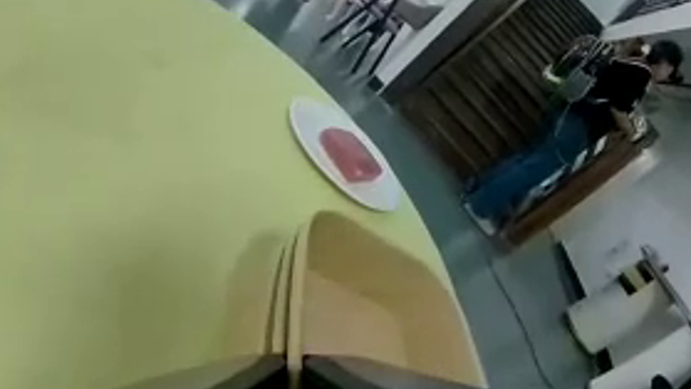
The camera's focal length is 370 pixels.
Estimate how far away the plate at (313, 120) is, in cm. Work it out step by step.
Real size: about 15.1 cm
Opposite edges: (293, 100), (394, 209)
Apparent size = sqrt((394 - 293)^2 + (209 - 100)^2) = 149 px
Depth = focal length * real size / apparent size = 370 * 15.1 / 149 = 37.5 cm
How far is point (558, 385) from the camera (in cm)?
150.2
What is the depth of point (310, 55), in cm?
219.9
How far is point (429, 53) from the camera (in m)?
2.39
